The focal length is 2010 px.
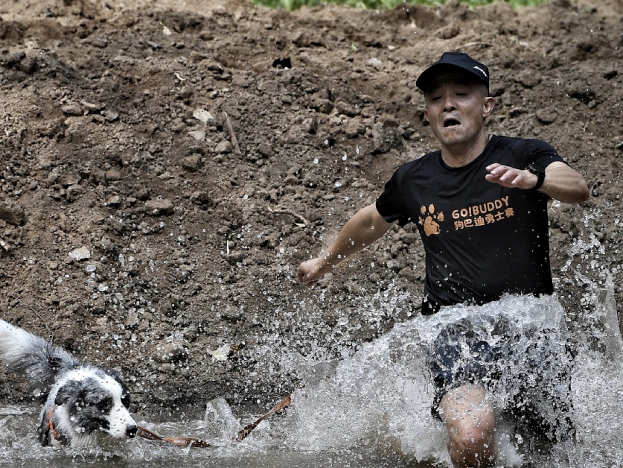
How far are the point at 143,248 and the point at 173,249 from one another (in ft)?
0.72

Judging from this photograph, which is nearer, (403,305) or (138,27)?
(403,305)

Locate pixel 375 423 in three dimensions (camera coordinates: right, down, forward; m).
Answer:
(0.35, 1.04, 11.03)

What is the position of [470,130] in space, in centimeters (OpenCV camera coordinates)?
(78, -51, 986)

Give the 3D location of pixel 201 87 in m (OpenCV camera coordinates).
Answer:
(-0.89, -1.19, 16.27)

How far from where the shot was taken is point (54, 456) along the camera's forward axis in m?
10.3

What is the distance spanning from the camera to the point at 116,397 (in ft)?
34.0

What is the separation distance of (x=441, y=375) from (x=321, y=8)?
10023 mm

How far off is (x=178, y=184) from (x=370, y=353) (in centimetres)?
352

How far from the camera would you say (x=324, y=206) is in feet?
48.9

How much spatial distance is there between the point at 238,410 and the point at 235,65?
5275 millimetres

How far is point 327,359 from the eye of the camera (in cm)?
1303

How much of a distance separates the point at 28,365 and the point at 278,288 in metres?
3.02

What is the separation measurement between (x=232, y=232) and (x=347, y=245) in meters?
3.61

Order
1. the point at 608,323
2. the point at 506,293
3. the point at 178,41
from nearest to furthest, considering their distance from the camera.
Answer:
the point at 506,293
the point at 608,323
the point at 178,41

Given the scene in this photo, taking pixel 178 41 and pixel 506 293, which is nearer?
pixel 506 293

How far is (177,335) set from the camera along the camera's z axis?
13.2m

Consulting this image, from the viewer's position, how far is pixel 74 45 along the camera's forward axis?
16789 millimetres

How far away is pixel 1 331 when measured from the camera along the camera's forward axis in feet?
36.4

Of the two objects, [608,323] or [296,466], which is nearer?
[296,466]

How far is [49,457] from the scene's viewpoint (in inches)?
406

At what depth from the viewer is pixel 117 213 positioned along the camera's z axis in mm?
14406

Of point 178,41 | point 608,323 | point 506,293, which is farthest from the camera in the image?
point 178,41
